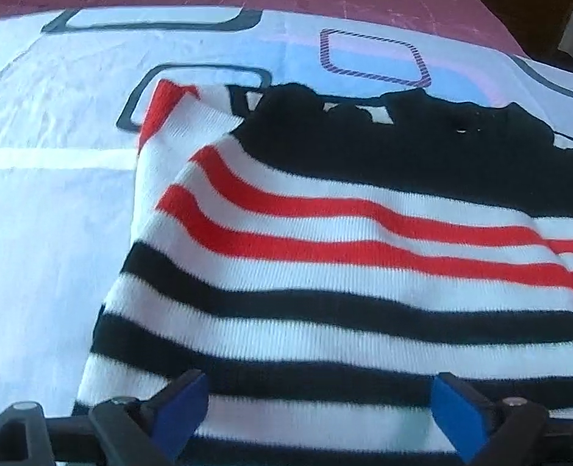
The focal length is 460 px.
How far does point (x=230, y=121) lie from the point of view of this shot in cm? Reply in plain English.
Point (x=230, y=121) sits 28.5 cm from the camera.

How distant is point (x=13, y=346) from point (x=459, y=114) in cm? Reply in plain English.
Measured in 3D, the distance from point (x=459, y=114) to point (x=13, y=346) is 35.4 cm.

How far from the camera would you say point (x=63, y=175) is in cm? Reply in plain English.
The range from the camera to point (x=63, y=175) is 26.1 cm.

Where along the depth axis is point (x=13, y=346), counting from the camera in cm? Reply in plain English.
Point (x=13, y=346) sits 17.9 cm from the camera.

Depth difference? point (x=459, y=114) vs. point (x=177, y=399). Give it in cm. Reply in plain English.
Taking point (x=177, y=399) as the reference, point (x=459, y=114) is farther away by 23.9 cm.

i need the depth for point (x=387, y=325)
Give it in cm. Reply in plain English.
Point (x=387, y=325) has a depth from the camera of 18.4 cm.

What's the camera depth reading for point (x=297, y=302) in cm? Reply in plain English.
Point (x=297, y=302) appears at a camera distance of 18.8 cm.

